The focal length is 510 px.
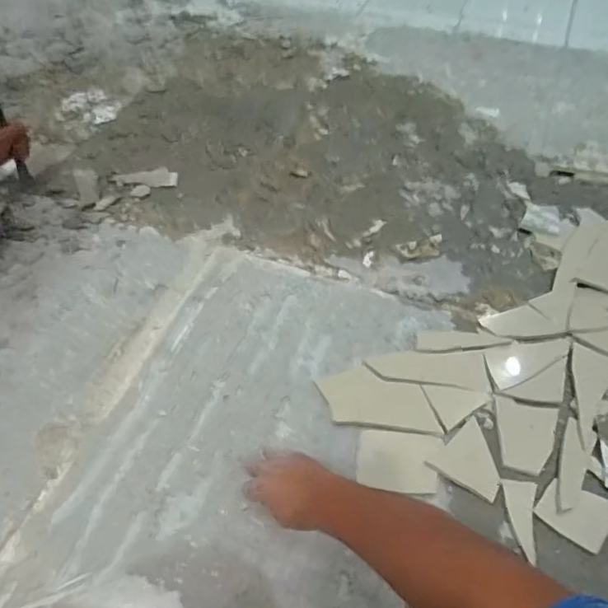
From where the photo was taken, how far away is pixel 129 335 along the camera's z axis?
33.81 inches

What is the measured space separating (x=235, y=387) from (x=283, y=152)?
577 millimetres

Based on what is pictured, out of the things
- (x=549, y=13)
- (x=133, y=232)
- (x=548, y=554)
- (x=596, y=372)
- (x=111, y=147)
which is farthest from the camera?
(x=549, y=13)

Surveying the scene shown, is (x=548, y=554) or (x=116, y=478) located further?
(x=116, y=478)

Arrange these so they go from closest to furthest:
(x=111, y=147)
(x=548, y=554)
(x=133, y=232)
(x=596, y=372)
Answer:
1. (x=548, y=554)
2. (x=596, y=372)
3. (x=133, y=232)
4. (x=111, y=147)

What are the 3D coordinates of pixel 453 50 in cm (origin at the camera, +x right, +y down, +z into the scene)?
(39.0, -66.2, 133.0)

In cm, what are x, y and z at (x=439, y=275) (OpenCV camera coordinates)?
(24.1, -5.1, 90.6)

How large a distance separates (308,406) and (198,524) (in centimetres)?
21.7

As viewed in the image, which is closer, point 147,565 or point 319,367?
point 147,565

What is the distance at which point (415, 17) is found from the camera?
59.21 inches

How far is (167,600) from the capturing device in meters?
0.323

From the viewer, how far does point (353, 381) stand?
2.542 feet

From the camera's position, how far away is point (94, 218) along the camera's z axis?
103.1 cm

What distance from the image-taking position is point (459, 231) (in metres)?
0.973

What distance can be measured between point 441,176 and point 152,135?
667 mm

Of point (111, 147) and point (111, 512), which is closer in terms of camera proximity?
point (111, 512)

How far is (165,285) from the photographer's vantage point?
3.041 feet

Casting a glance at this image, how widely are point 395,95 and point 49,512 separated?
1.112 meters

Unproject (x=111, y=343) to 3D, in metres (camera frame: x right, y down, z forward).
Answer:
(-0.320, 0.066, 0.847)

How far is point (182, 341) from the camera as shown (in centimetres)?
85.2

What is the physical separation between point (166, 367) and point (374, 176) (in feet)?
1.898

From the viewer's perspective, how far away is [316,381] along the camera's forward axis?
773 mm

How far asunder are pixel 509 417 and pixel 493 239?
361 millimetres
